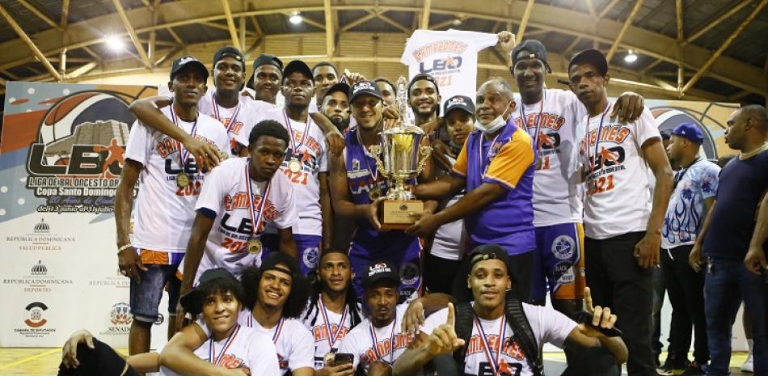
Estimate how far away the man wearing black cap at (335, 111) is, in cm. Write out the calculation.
Edge pixels: (340, 82), (340, 132)
Real size: about 35.5 cm
Apparent size = 132 - 82 = 50 px
Focal length: about 590 px
Distance from the camera = focal length * real size / apparent size = 590 * 35.5 / 50 = 418.9 cm
